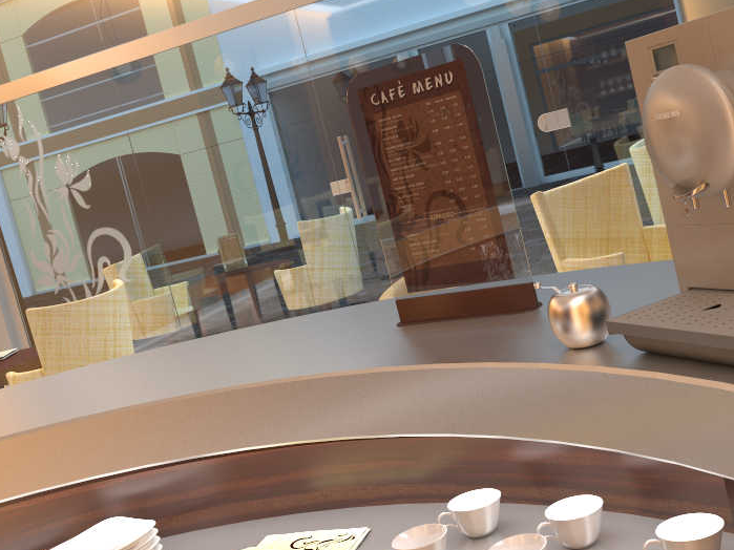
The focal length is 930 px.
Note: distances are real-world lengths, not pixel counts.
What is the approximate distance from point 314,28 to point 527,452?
18.1ft

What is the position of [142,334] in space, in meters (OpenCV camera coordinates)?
(-1.81, 0.47, 7.61)

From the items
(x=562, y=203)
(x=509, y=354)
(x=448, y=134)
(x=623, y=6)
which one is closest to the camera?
(x=509, y=354)

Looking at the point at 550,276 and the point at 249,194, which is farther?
the point at 249,194

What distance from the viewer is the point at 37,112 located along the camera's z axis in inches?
297

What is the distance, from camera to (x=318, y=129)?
21.8ft

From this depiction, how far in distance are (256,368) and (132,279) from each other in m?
6.27

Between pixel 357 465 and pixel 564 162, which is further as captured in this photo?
pixel 564 162

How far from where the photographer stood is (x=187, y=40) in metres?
6.87

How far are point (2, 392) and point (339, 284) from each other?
496 centimetres

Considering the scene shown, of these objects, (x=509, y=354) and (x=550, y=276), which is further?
(x=550, y=276)

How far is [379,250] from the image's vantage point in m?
6.66

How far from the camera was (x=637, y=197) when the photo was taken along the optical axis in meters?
5.90

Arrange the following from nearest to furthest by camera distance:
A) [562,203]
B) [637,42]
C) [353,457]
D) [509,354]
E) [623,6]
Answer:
1. [637,42]
2. [509,354]
3. [353,457]
4. [562,203]
5. [623,6]

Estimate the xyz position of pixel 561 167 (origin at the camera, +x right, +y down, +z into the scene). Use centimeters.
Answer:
(128, -71, 605)

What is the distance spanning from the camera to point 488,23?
6020 millimetres

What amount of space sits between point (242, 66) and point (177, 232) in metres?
1.41

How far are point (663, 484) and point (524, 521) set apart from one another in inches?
8.6

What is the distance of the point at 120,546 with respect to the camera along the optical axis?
148cm

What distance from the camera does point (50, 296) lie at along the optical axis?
7875mm

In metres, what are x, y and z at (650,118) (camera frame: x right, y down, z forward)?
(0.29, -0.16, 0.95)

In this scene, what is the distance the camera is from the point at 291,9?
6.52m

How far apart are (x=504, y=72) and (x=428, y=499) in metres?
4.91
